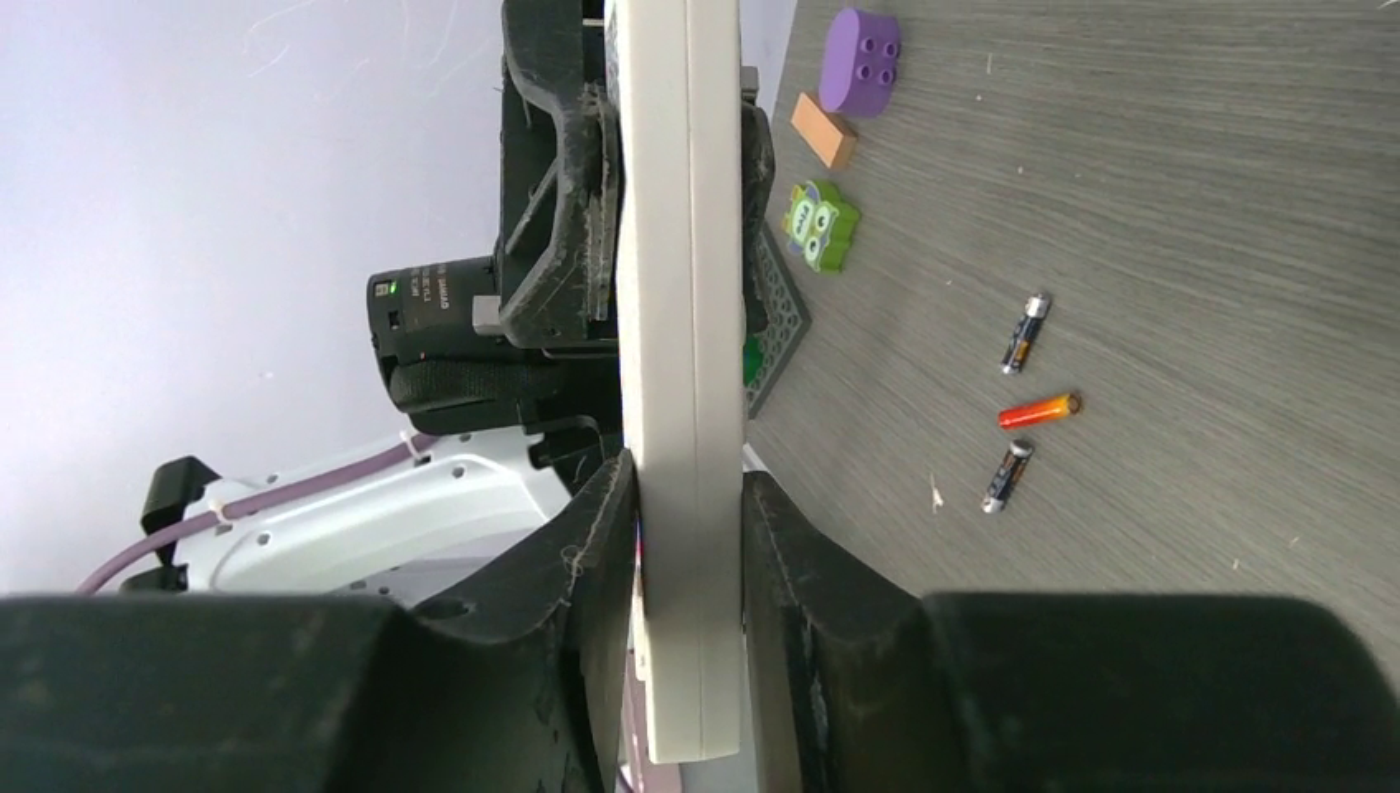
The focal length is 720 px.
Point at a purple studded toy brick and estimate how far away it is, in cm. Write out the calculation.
Pixel: (862, 37)
Opposite edges: (823, 58), (895, 68)
Size in the image = √((895 - 823)² + (68 - 58)²) = 73 px
True size ≈ 4.9 cm
Distance from the camera = focal length × true size / size in the image = 720 × 4.9 / 73 = 48.3 cm
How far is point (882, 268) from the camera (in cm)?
47.3
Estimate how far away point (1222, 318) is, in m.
0.278
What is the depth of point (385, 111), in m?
0.570
